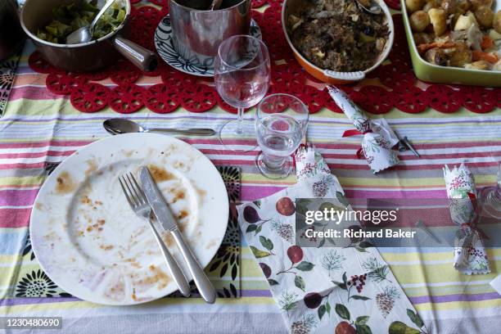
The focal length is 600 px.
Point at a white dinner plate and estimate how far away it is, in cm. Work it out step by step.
Position in the image: (111, 227)
Endpoints: (38, 258), (219, 174)
Size in pixels = √((219 - 38)² + (258 - 174)²) = 200 px
Real size ≈ 26.4 cm
Depth = focal length · real size / size in pixels = 600 · 26.4 / 200 = 79.2 cm
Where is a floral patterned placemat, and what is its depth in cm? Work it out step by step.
Position in the image: (214, 268)
Endpoints: (15, 280), (239, 239)
Size in pixels = √((239 - 15)² + (280 - 239)²) = 228 px
Real size ≈ 29.5 cm
Depth = focal length · real size / size in pixels = 600 · 29.5 / 228 = 77.6 cm
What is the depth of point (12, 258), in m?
0.775
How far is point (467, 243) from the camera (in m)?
0.805
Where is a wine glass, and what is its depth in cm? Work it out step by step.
Position in the image: (241, 85)
Endpoints: (237, 151), (244, 35)
Size in pixels = √((244 - 237)² + (151 - 35)²) = 116 px
Real size ≈ 16.9 cm
Depth = focal length · real size / size in pixels = 600 · 16.9 / 116 = 87.4 cm
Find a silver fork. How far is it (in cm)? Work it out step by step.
Position in the image: (145, 214)
Endpoints: (124, 176), (187, 295)
Size in pixels = √((187 - 124)² + (295 - 176)²) = 135 px
Real size ≈ 18.2 cm
Depth = focal length · real size / size in pixels = 600 · 18.2 / 135 = 80.9 cm
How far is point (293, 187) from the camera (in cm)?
83.7
